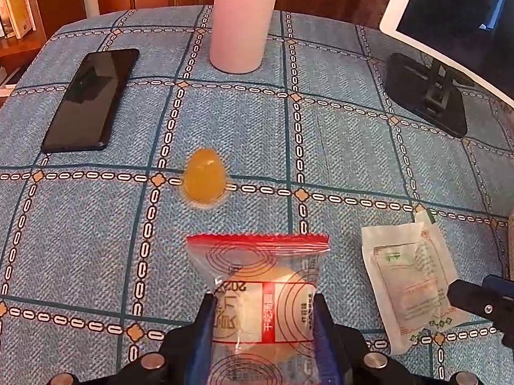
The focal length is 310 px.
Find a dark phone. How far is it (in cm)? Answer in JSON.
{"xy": [91, 101], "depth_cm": 27.4}
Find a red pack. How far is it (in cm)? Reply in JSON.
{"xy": [260, 314], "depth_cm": 10.5}
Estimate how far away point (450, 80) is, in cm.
33.6
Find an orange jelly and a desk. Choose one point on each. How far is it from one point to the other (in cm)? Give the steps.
Orange jelly: pixel (204, 176), depth ≈ 22.8 cm
Desk: pixel (63, 248), depth ≈ 21.4 cm
Offset across the image ≈ 13.1 cm
Depth offset = 22.8 - 21.4 = 1.4 cm
Distance = √(offset across the image² + depth offset²) = √(13.1² + 1.4²) = 13.2 cm
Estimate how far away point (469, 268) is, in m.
0.26
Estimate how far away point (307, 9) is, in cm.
75.1
